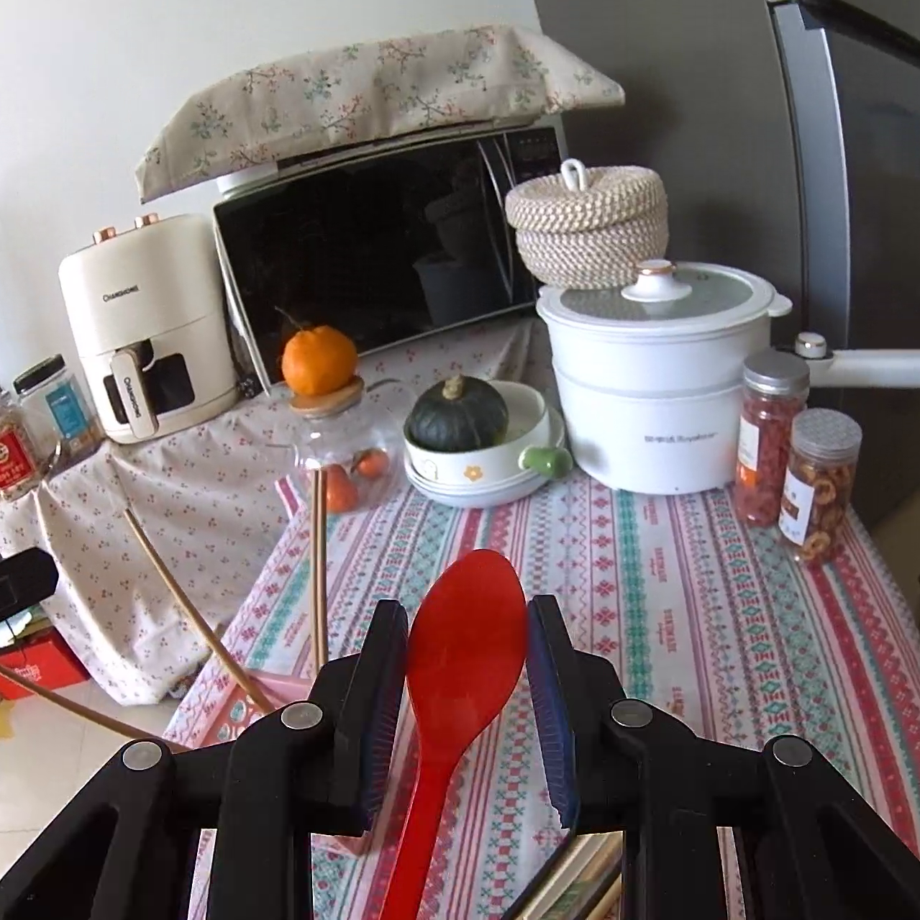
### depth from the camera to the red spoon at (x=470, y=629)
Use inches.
I'd say 4.4 in.

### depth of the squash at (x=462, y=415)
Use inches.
I'd say 20.5 in.

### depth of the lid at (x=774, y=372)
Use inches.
I'd say 14.4 in.

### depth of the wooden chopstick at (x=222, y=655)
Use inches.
I'd say 10.9 in.

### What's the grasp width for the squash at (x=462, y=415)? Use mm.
Looks like 100 mm.

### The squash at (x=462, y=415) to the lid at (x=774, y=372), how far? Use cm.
Straight line: 29.2 cm.

